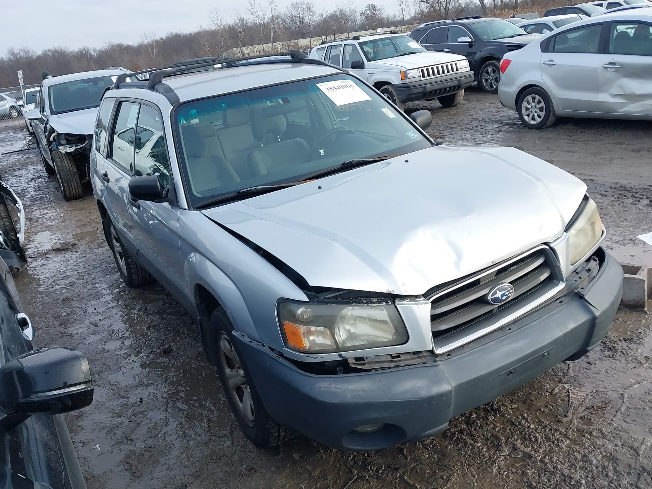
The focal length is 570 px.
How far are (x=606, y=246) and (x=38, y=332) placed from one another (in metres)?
4.95

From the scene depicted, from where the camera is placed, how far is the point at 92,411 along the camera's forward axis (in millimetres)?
3681

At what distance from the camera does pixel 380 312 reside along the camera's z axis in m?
2.30

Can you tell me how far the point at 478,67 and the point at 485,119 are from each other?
137 inches

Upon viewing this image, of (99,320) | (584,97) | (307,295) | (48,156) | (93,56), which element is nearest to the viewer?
(307,295)

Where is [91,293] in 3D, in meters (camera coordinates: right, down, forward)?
(-2.34, 0.49, 5.66)

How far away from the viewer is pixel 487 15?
43.5 meters

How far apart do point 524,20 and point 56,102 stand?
13.4 meters

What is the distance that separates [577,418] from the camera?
9.55ft

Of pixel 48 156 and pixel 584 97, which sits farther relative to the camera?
pixel 48 156

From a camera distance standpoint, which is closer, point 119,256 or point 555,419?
point 555,419

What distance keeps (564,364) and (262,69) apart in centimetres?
275

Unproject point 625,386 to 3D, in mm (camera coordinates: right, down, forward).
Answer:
(1596, 760, 3098)

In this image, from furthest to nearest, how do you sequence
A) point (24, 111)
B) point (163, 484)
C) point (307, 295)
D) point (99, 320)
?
point (24, 111), point (99, 320), point (163, 484), point (307, 295)

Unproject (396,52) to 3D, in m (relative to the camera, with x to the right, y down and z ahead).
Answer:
(1.55, -4.27, 12.78)

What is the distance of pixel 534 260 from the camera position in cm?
262

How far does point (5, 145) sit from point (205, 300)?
18948 millimetres

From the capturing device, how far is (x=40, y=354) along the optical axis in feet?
5.72

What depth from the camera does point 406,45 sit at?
13.0 metres

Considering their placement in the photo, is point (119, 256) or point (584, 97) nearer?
point (119, 256)

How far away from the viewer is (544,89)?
29.1 ft

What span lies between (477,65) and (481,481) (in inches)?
495

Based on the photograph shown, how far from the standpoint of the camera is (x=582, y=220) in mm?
2837
